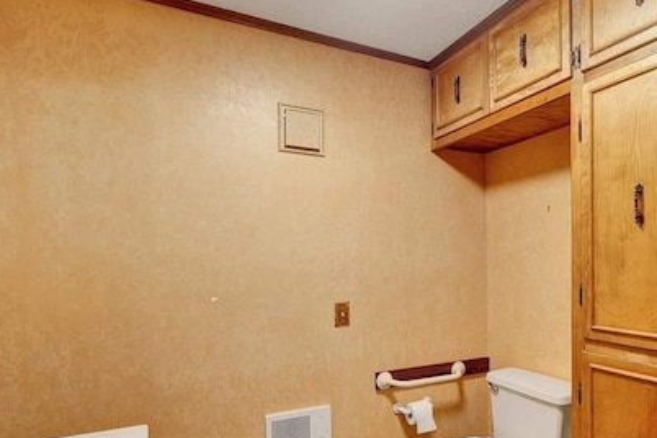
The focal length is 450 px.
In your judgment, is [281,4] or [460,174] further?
[460,174]

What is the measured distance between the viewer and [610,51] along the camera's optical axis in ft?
4.71

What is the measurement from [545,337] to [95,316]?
197cm

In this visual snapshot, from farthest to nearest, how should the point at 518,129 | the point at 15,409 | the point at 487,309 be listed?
1. the point at 487,309
2. the point at 518,129
3. the point at 15,409

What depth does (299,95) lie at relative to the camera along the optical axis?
225cm

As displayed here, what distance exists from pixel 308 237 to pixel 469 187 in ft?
3.27

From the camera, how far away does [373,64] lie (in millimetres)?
2403

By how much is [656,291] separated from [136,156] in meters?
1.95

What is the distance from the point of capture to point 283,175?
218 cm

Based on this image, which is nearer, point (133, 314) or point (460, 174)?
point (133, 314)

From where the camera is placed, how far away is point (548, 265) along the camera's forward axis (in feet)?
6.81

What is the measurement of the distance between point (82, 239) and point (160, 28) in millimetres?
913

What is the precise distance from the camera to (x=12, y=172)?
1848 millimetres

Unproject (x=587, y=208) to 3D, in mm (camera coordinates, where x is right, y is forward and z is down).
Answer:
(904, 1478, -38)

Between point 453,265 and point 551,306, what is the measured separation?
1.90 feet

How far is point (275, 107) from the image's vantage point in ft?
7.23

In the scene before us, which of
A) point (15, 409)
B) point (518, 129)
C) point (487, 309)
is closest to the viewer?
point (15, 409)

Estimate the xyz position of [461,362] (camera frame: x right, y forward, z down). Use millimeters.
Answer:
(746, 2383, 799)

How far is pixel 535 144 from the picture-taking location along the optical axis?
221cm

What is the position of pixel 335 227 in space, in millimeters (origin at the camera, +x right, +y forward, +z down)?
(50, 2247, 52)

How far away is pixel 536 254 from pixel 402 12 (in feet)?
4.20

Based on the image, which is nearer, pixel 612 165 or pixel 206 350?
pixel 612 165

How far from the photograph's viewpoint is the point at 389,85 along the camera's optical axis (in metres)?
2.43
